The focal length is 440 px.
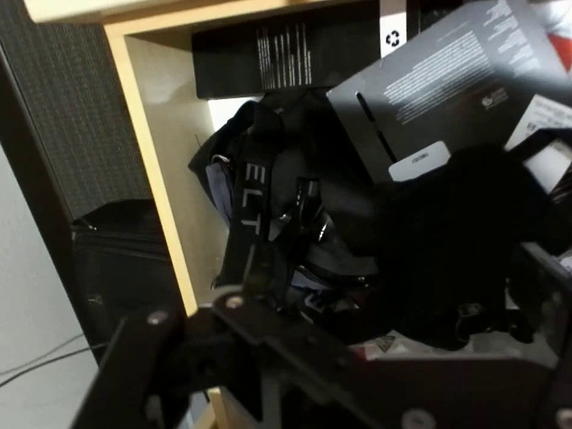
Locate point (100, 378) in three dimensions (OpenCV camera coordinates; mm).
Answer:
(-37, 33, 89)

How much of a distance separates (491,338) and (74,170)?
3.879ft

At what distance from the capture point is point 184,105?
33.9 centimetres

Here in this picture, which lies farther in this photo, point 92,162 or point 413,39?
point 92,162

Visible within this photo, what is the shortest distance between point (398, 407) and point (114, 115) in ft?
3.800

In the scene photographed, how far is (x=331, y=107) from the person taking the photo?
0.297 metres

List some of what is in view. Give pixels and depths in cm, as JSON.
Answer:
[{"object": "dark grey box", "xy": [441, 84], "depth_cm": 25.8}]

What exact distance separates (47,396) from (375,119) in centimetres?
130.4

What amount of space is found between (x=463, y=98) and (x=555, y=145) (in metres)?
0.057

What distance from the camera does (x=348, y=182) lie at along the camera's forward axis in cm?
27.4

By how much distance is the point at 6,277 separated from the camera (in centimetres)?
112.4

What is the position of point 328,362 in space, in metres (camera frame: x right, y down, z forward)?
(0.008, 0.029, 0.085)

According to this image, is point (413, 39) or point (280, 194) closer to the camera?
point (413, 39)

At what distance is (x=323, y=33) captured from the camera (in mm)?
290

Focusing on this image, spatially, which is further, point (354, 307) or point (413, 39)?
point (354, 307)

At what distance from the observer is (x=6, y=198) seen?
114.2 cm

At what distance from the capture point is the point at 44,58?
1108 millimetres

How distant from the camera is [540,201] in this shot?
235 mm
